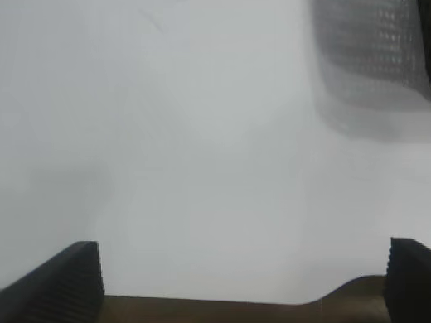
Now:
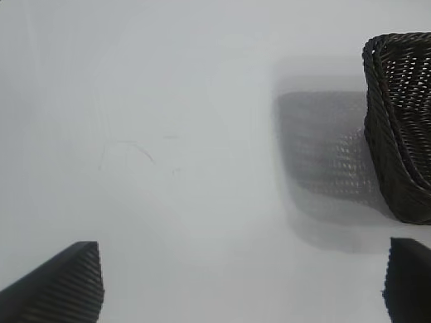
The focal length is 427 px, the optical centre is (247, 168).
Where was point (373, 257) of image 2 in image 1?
[408, 149]
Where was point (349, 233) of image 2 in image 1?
[384, 120]
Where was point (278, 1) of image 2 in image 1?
out of view
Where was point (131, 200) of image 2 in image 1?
[137, 77]
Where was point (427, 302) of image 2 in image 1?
on the gripper
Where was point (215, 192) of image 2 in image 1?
[232, 69]
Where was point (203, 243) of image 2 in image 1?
[220, 130]
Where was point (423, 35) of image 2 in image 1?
out of view
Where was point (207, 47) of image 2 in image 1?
out of view
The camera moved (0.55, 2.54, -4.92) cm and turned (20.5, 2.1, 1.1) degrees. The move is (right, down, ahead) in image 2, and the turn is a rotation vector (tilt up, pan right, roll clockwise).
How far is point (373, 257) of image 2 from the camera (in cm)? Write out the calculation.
In image 1: (408, 149)
Lens distortion: small
With the camera's turn undone = (408, 149) rotated by (-20.5, -2.1, -1.1) degrees = (399, 302)
Shift in y = 302 - 257 = 45 px
Pixels from centre = 302 - 168 = 134 px
Depth = (focal length · move down - pixels from centre · move ahead) / shift = (427 · 2.54 - 134 · (-4.92)) / 45 = (1084.58 - (-659.28)) / 45 = 1743.86 / 45 = 38.8 cm
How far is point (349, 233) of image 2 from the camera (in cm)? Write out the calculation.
In image 1: (384, 120)
Lens distortion: small
With the camera's turn undone = (384, 120) rotated by (-20.5, -2.1, -1.1) degrees = (370, 272)
Shift in y = 272 - 233 = 39 px
Pixels from centre = 272 - 168 = 104 px
Depth = (focal length · move down - pixels from centre · move ahead) / shift = (427 · 2.54 - 104 · (-4.92)) / 39 = (1084.58 - (-511.68)) / 39 = 1596.26 / 39 = 40.9 cm
